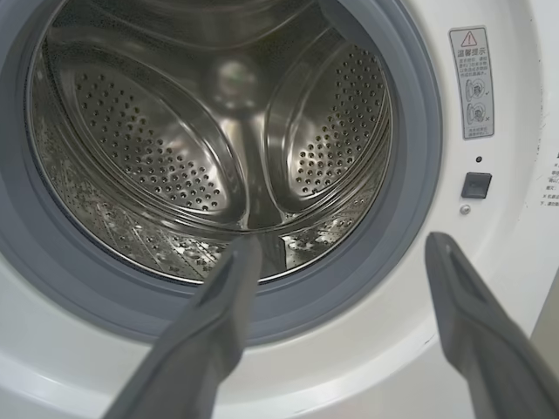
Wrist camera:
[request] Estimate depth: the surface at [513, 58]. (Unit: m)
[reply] 0.273 metres
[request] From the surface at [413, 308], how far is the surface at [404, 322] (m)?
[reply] 0.017 metres
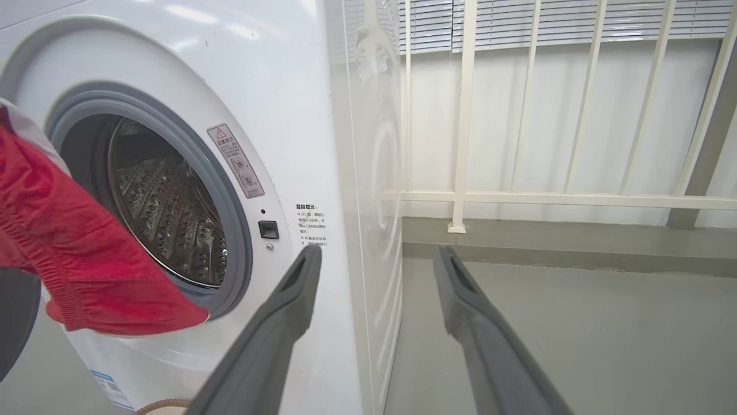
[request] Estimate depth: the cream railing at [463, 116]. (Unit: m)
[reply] 1.048 metres
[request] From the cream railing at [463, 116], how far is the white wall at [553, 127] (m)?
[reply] 0.392 metres
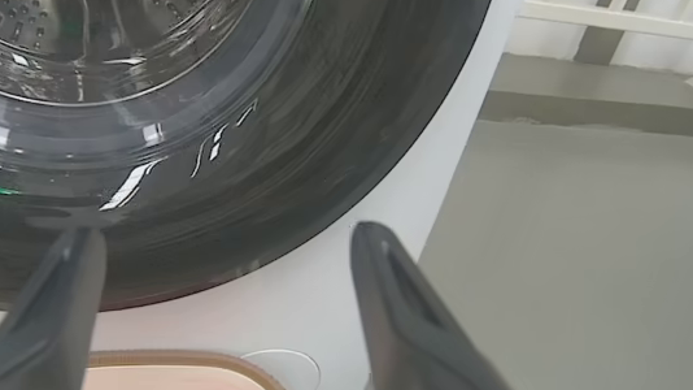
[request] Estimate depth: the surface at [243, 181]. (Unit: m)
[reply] 0.447 metres
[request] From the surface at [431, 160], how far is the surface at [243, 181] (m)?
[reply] 0.139 metres
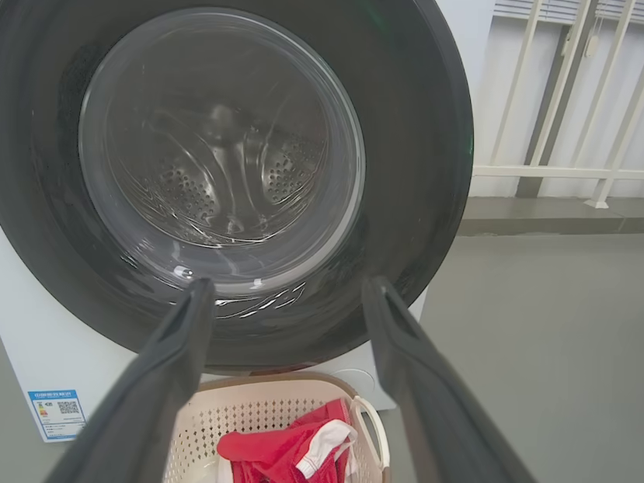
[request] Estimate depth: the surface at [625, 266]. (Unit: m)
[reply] 1.531 metres
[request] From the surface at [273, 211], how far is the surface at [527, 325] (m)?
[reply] 0.887 metres
